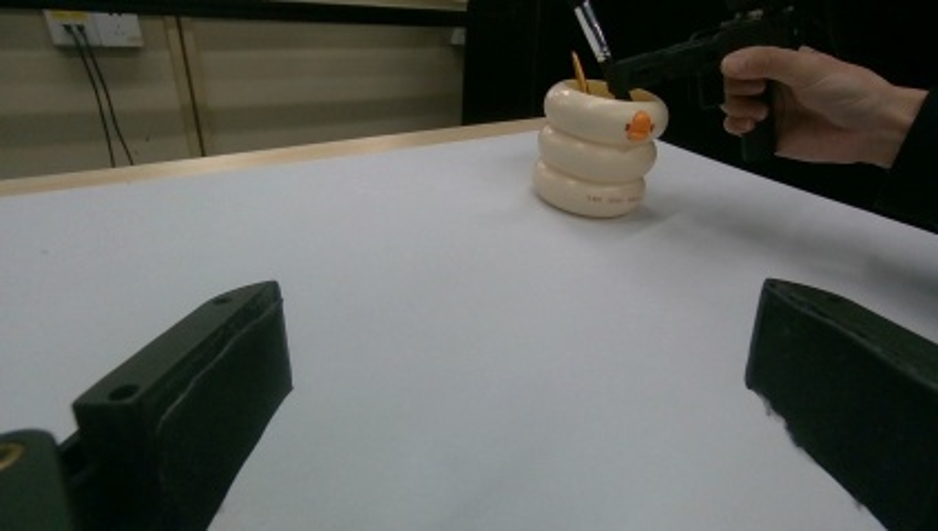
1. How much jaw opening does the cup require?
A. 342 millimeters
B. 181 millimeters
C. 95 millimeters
C
